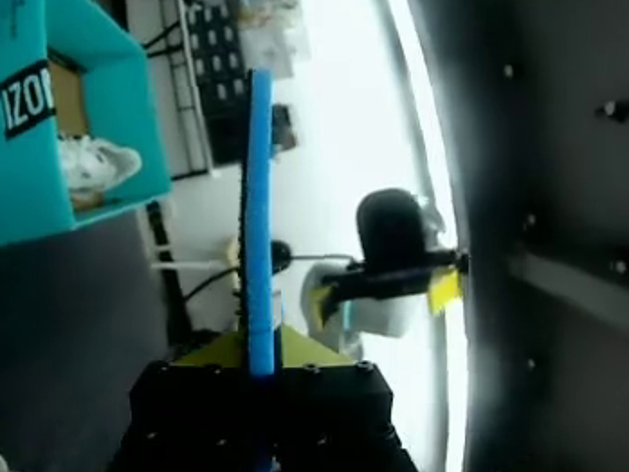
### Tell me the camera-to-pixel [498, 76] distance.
Close to 9.4 feet.

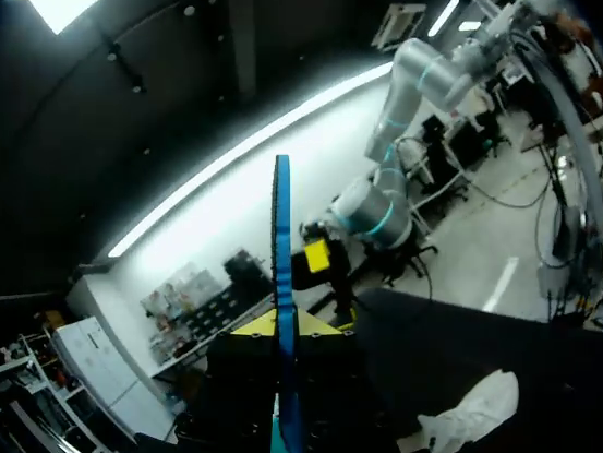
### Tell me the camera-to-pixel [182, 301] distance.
Close to 9.4 feet.

